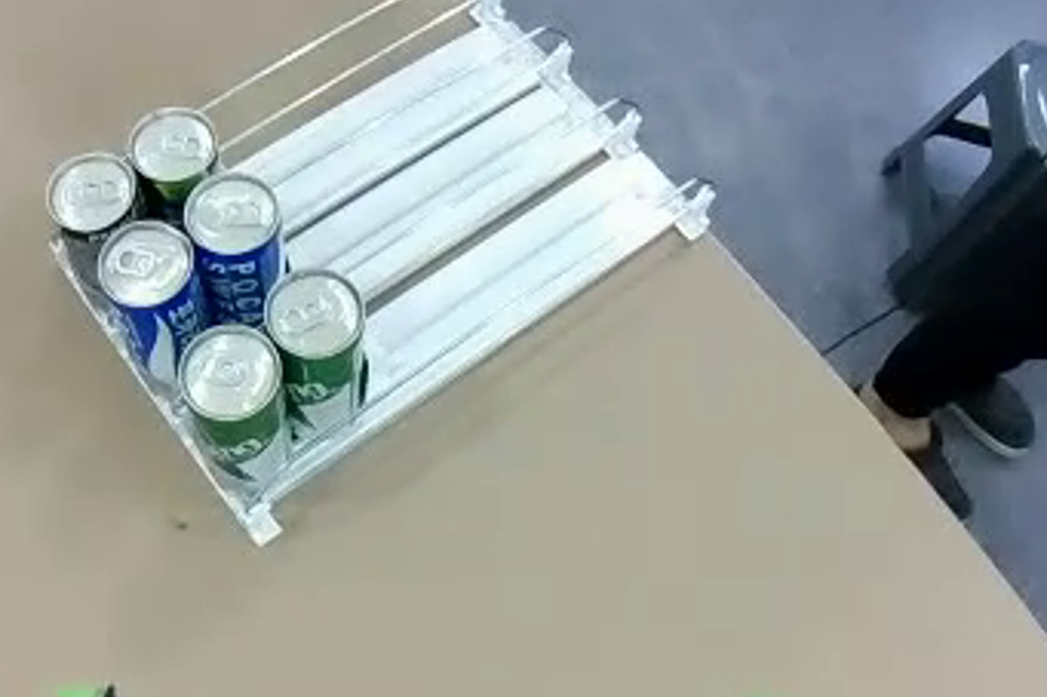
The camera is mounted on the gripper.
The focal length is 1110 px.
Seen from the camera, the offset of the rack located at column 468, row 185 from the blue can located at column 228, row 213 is 13.9 cm to the right, 5.0 cm up and 17.1 cm forward.
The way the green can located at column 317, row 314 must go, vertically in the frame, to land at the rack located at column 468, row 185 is up.
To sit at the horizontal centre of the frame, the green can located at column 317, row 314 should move right.
